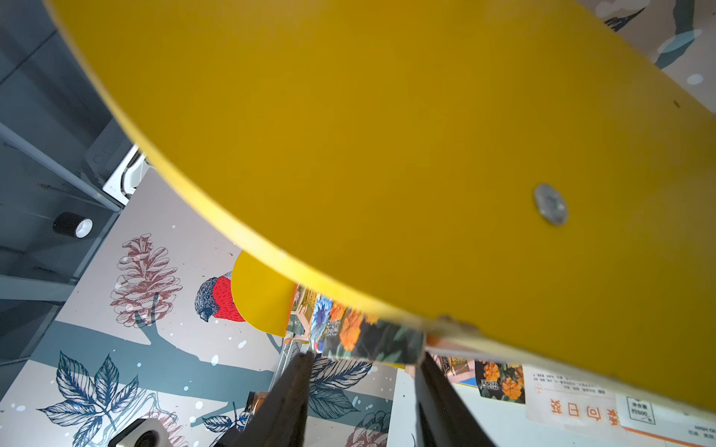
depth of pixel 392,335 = 9.8 centimetres
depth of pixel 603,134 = 9.7 centimetres
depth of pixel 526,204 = 6.5 centimetres
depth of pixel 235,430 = 62.2 centimetres
